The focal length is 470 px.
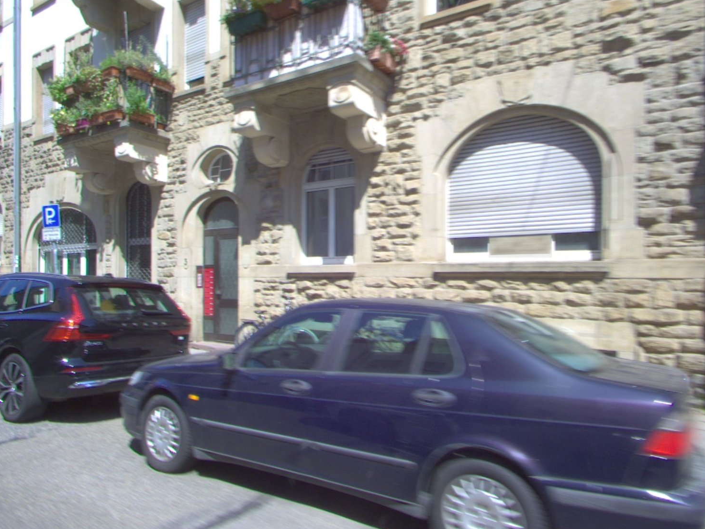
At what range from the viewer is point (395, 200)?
7504 millimetres

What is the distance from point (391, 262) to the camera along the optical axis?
7.52 m

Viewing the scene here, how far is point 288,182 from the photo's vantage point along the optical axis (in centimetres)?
879

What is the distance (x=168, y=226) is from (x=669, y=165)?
31.2ft

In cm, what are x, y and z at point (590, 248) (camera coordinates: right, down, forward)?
(323, -21, 623)

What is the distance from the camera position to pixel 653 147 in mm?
5574

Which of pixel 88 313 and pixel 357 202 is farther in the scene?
pixel 357 202

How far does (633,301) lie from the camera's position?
5.58 m

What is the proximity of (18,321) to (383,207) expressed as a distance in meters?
4.97

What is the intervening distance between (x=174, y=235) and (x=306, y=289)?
12.8ft

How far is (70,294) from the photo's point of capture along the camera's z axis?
5.44 m

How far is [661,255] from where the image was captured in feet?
18.0

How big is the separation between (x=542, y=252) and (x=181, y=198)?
7.65m

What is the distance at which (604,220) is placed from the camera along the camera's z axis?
19.8ft

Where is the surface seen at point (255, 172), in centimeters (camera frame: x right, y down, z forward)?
(-186, -171, 925)

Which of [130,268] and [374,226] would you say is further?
[130,268]

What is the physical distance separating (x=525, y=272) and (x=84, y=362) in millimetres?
5392

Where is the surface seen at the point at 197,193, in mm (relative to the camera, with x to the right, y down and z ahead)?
(-3280, -1455, 10193)

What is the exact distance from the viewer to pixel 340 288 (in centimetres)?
807

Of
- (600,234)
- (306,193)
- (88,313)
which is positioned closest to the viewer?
(88,313)

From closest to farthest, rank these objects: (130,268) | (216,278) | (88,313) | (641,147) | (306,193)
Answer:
(88,313), (641,147), (306,193), (216,278), (130,268)

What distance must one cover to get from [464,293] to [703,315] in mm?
2878

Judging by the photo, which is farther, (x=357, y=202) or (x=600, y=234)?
(x=357, y=202)
